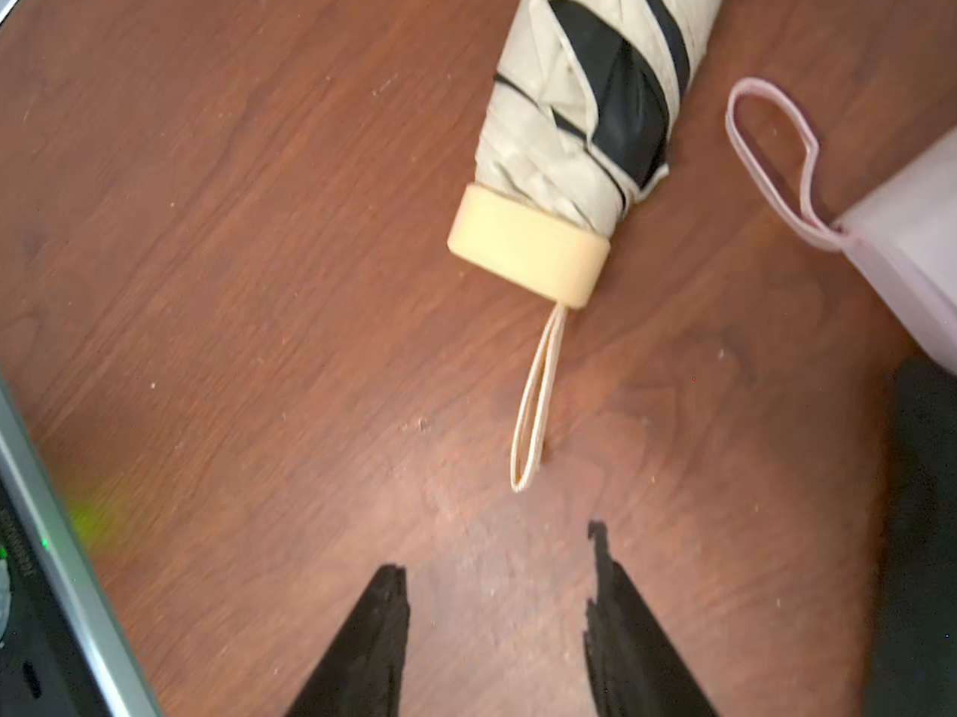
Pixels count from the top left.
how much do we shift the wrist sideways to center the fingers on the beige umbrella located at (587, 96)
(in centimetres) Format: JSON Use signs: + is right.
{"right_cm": 2.0}
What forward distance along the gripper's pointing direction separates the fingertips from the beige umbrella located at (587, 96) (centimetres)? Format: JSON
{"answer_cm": 9.2}
